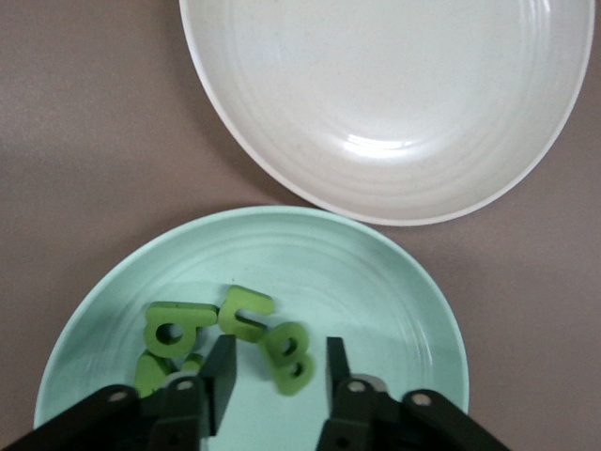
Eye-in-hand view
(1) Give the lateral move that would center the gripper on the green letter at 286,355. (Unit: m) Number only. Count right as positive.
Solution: +0.003
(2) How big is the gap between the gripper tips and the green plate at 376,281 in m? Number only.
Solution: 0.063
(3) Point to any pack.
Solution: Can't see any pack
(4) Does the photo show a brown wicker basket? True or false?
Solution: False
